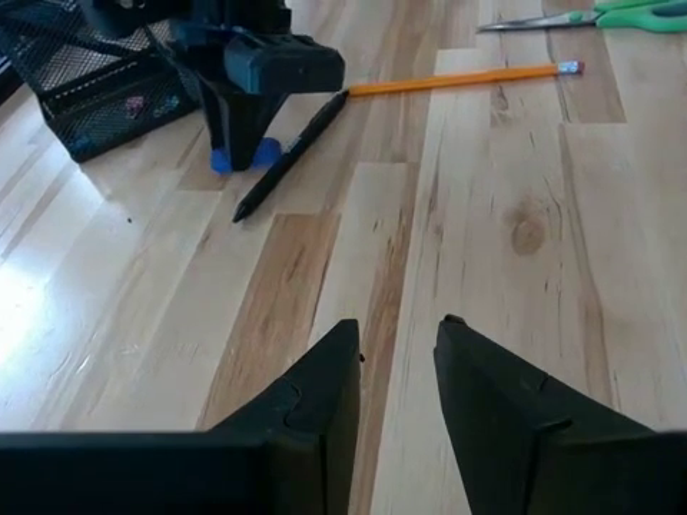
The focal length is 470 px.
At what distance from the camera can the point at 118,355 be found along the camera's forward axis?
248 mm

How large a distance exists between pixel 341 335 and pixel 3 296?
283 millimetres

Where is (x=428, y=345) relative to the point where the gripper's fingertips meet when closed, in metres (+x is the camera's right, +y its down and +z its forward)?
(0.026, 0.022, 0.112)

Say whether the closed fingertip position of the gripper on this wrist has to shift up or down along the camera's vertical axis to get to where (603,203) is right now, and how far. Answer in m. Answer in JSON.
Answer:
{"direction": "up", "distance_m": 0.050}

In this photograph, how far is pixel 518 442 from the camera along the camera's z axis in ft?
0.208

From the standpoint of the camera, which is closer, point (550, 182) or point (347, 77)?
point (550, 182)

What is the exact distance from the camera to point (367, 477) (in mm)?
190

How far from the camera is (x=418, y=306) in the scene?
0.769 ft

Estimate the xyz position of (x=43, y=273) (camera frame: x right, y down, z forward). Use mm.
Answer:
(-187, 10, 295)

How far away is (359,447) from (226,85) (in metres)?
0.217

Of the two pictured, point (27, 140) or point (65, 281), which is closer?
point (65, 281)

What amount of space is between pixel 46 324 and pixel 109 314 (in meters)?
0.038

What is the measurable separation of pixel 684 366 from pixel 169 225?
0.953 feet

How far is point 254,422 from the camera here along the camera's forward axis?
0.061 m

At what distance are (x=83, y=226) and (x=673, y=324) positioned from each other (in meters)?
0.348

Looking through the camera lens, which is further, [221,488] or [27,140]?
[27,140]

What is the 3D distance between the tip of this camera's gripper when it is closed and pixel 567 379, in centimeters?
12.7

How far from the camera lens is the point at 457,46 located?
379mm

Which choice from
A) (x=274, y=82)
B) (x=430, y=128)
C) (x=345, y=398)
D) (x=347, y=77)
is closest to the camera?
(x=345, y=398)

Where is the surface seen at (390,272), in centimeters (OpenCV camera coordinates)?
(2.6, 0.8, 25.1)

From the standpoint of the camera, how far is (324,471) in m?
0.058

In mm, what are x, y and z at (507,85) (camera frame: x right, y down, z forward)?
(121, -127, 337)

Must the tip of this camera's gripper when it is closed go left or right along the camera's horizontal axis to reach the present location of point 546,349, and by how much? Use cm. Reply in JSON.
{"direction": "right", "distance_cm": 7.9}

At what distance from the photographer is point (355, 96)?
1.179 ft

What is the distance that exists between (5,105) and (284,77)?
0.346 metres

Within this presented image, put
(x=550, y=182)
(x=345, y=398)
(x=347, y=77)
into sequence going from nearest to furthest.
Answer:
(x=345, y=398) < (x=550, y=182) < (x=347, y=77)

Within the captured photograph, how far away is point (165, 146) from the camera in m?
0.360
